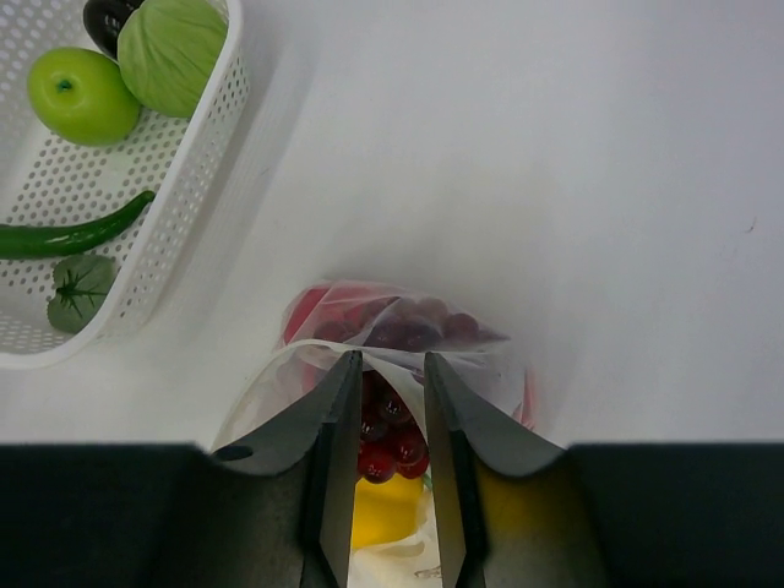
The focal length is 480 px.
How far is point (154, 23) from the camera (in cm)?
37.4
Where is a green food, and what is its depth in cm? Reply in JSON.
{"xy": [169, 43], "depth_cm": 37.4}
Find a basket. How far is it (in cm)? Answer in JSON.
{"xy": [58, 183], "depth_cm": 45.3}
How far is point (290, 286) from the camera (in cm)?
41.7
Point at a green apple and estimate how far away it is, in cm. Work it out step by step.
Pixel: (80, 97)
Edges: (41, 121), (119, 75)
Size in the image = √((119 - 41)² + (121 - 75)²) = 91 px
Physical size ≈ 7.4 cm
Depth = focal length · physical size / size in the image = 480 · 7.4 / 91 = 39.0 cm
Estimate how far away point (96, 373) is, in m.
0.421
